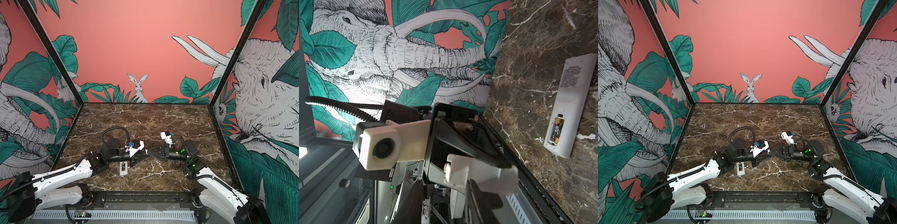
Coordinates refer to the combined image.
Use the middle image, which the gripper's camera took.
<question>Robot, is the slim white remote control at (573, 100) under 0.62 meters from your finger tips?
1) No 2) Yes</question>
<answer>2) Yes</answer>
